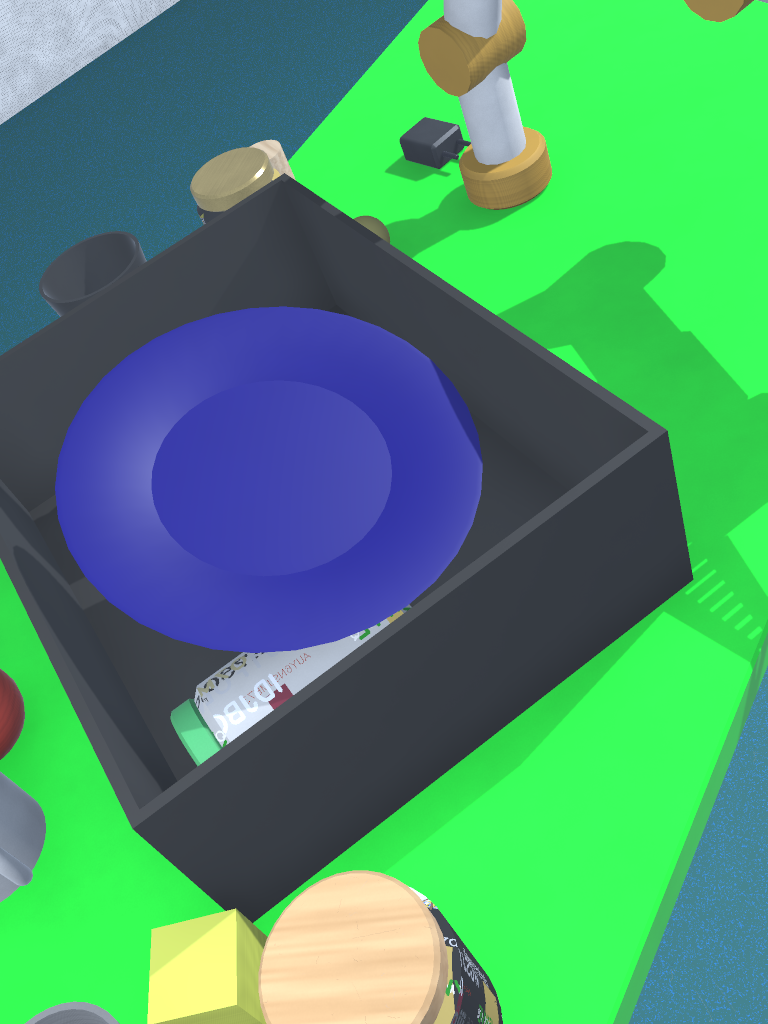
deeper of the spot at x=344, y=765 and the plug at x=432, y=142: plug at x=432, y=142
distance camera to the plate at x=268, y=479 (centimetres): 59
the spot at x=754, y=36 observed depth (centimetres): 92
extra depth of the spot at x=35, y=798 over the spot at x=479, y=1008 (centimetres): 20
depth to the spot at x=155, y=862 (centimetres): 58
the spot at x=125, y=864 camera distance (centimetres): 58
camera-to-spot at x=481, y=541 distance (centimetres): 65
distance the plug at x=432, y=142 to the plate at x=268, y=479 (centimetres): 46
